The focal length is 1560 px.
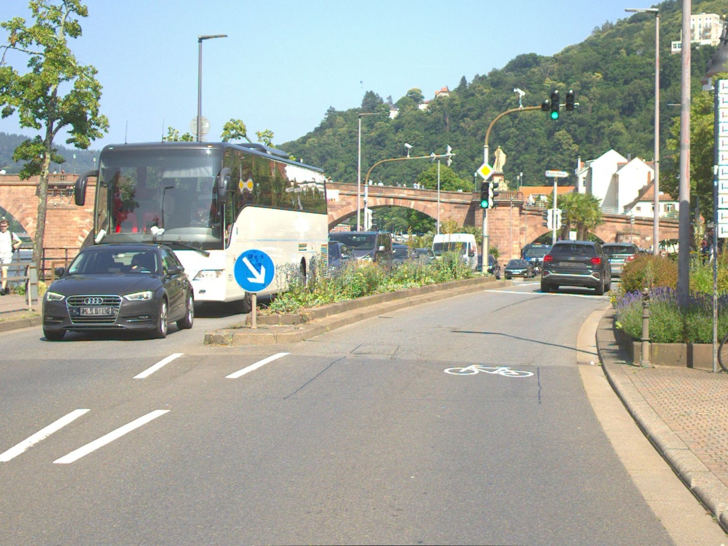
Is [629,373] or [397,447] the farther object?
[629,373]

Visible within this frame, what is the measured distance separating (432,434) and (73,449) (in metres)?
2.72

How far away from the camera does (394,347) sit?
20442 mm

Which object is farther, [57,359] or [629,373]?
[57,359]

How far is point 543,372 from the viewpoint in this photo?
17.4m

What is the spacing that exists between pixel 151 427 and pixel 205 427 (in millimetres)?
435

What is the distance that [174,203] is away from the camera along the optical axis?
102ft

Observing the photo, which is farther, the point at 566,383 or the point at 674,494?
the point at 566,383

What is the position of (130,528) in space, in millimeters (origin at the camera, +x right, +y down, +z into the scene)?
(-1214, 1320, 8134)

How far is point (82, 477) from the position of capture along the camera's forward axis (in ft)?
32.1

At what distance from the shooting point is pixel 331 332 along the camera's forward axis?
22434 millimetres

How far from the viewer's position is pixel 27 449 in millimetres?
10961

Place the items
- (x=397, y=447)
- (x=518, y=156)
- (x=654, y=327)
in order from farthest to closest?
(x=518, y=156) → (x=654, y=327) → (x=397, y=447)

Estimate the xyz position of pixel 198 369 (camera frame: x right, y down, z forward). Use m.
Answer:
(-1.82, 1.05, 17.10)

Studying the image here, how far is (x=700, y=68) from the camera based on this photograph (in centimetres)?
1851

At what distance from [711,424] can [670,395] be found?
216 cm

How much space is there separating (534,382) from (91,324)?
27.6 ft

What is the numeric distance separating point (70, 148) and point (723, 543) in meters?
31.1

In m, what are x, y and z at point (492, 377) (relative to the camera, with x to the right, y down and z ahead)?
(1.39, 1.12, 16.86)

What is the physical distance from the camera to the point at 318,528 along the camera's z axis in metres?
8.13

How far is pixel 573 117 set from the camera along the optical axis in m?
48.1

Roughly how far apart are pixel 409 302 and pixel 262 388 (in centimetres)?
1589

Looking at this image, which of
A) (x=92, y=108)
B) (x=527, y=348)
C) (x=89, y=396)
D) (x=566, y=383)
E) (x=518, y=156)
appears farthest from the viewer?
(x=518, y=156)
